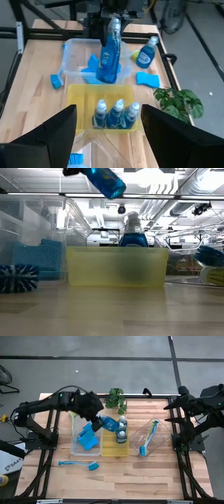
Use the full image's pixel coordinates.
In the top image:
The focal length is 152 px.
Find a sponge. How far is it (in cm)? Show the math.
Position in the image: (147, 80)
Opposite edges: (136, 77), (159, 82)
Span in the image = sqrt((159 - 136)^2 + (82 - 77)^2) = 24 px
Actual span: about 11.1 cm
Distance from the camera = focal length * actual span / span in the image = 152 * 11.1 / 24 = 70.3 cm
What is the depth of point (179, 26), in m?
2.169
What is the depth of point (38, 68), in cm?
71.5
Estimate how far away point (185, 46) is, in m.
2.181
